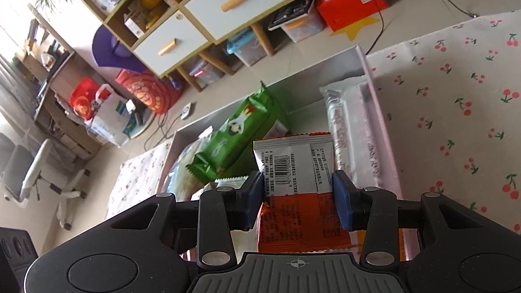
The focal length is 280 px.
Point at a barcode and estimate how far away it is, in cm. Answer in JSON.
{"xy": [280, 161], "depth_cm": 13.5}
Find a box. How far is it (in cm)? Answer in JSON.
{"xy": [340, 11], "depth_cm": 91.7}
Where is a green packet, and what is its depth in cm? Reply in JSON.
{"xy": [259, 115], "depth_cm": 25.4}
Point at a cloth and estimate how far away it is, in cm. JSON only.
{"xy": [490, 103], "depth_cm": 18.5}
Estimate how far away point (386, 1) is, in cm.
89.7
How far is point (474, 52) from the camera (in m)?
0.22
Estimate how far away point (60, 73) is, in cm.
139.2
